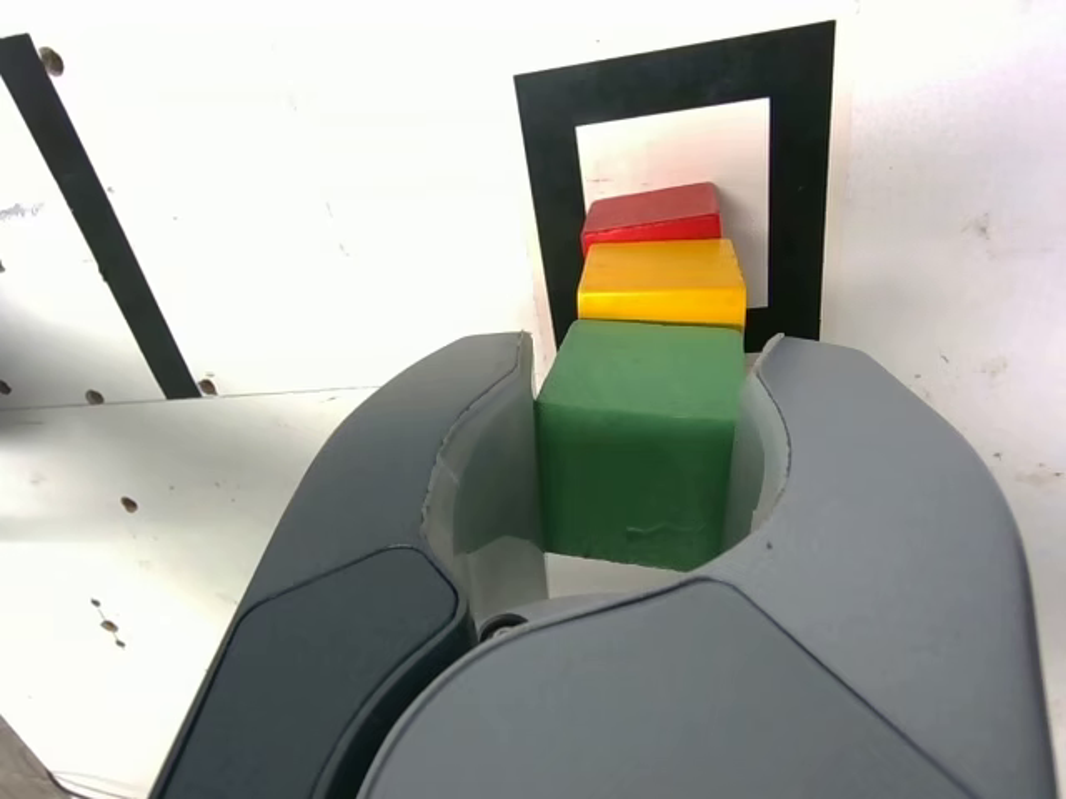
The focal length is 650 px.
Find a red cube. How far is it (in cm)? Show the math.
Pixel: (683, 212)
Opposite edges: (584, 226), (718, 209)
Size in pixels = √((718 − 584)² + (226 − 209)²) = 135 px
True size ≈ 4.0 cm
Distance from the camera = focal length × true size / size in pixels = 650 × 4.0 / 135 = 19.3 cm
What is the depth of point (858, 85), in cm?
19.5
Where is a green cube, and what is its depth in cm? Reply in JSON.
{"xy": [638, 403], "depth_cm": 12.4}
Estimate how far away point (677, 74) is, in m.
0.20
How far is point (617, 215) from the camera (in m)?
0.20
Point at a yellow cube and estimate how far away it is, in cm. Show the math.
Pixel: (650, 282)
Opposite edges: (583, 274), (744, 286)
Size in pixels = √((744 − 583)² + (286 − 274)²) = 161 px
True size ≈ 4.1 cm
Distance from the camera = focal length × true size / size in pixels = 650 × 4.1 / 161 = 16.6 cm
